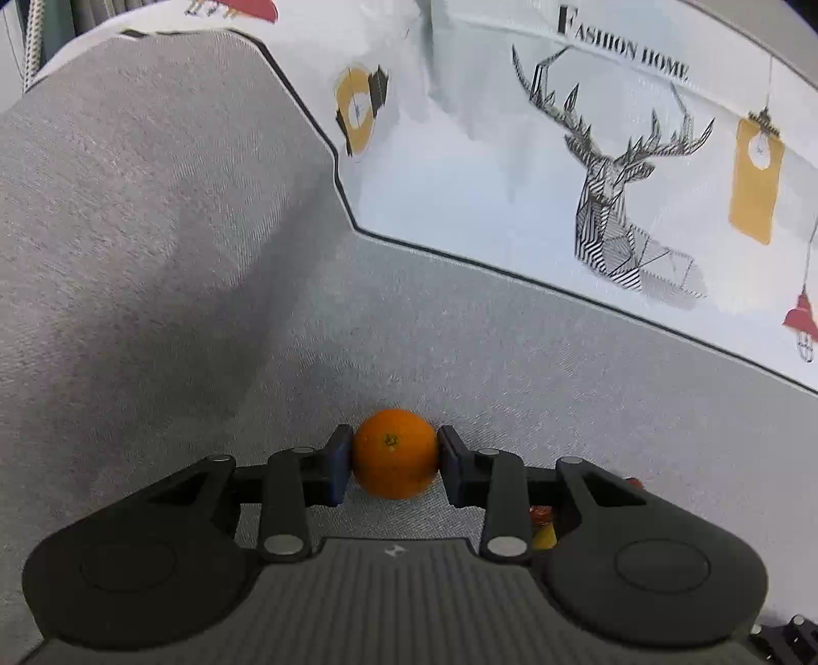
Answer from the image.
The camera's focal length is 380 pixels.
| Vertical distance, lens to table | 18 cm |
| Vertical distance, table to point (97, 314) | 11 cm |
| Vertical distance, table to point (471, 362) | 0 cm |
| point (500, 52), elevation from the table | 9 cm |
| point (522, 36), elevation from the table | 11 cm |
